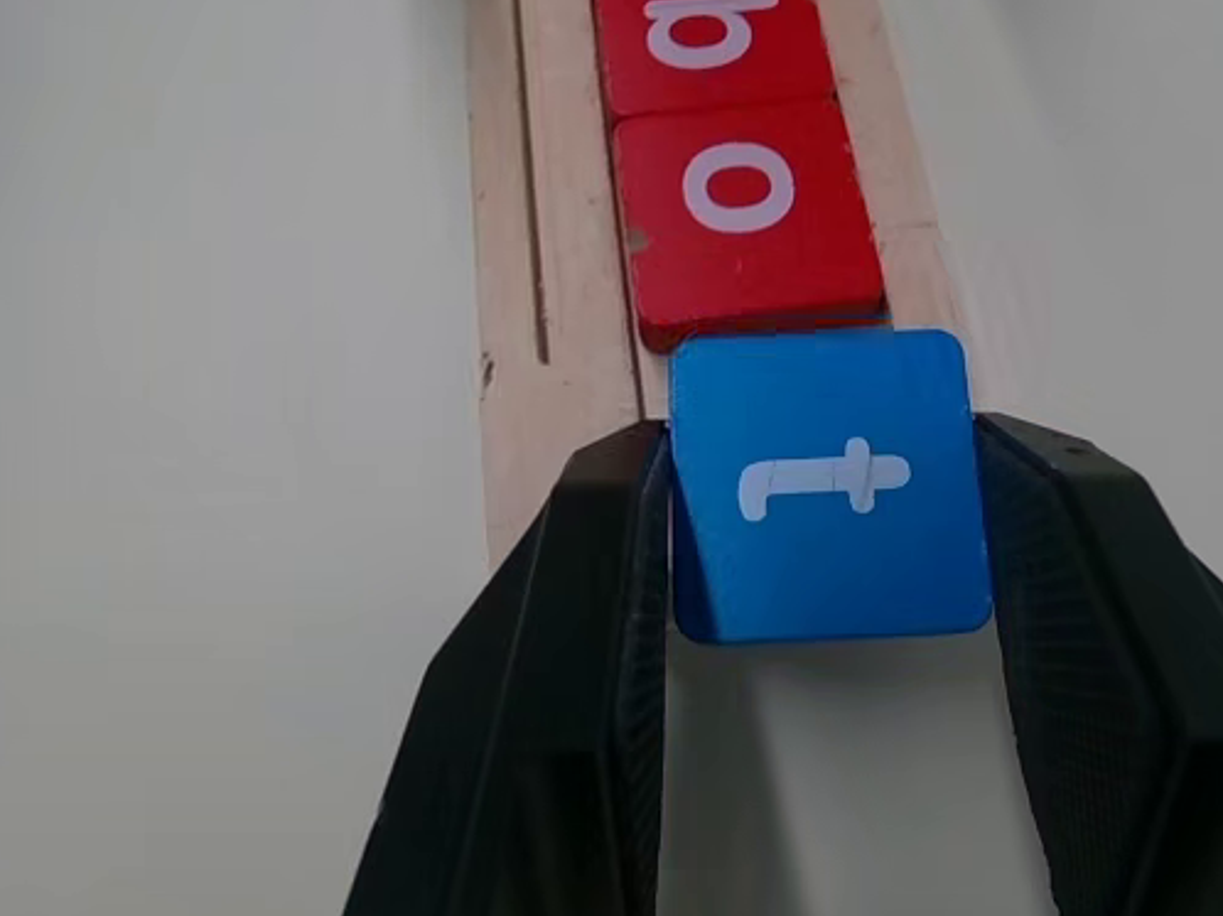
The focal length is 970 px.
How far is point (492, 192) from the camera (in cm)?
13.4
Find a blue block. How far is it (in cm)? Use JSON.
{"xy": [821, 445], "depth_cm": 9.7}
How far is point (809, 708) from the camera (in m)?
0.115
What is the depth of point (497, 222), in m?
0.133
